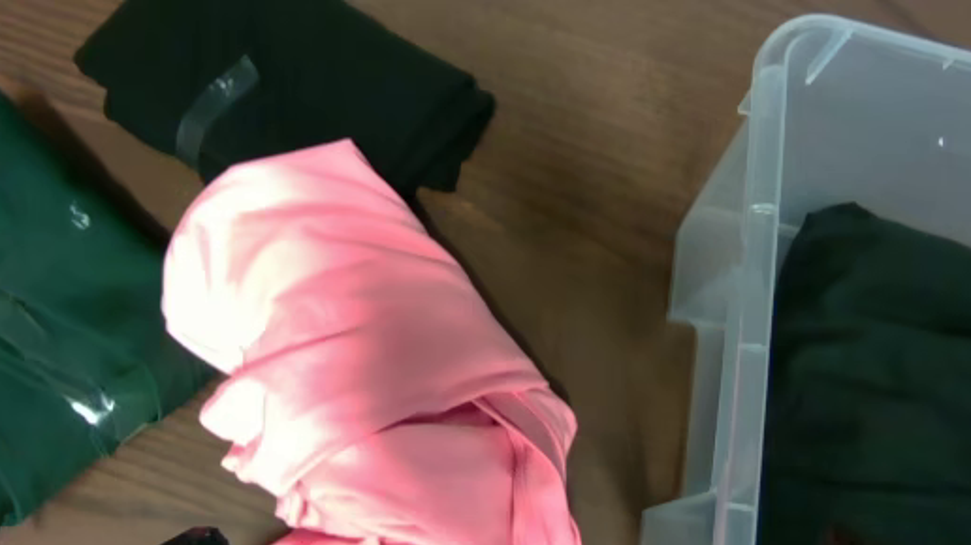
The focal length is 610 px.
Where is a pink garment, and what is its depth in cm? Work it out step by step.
Location: (386, 410)
Opposite edges: (229, 440), (539, 374)
Span in pixels = √((539 − 229)² + (440 − 374)²) = 317 px
Real span ≈ 14.0 cm
Distance = focal length × real span ÷ span in pixels = 610 × 14.0 ÷ 317 = 26.9 cm
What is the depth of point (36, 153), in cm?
28.7
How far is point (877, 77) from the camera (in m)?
0.241
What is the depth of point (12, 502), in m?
0.244
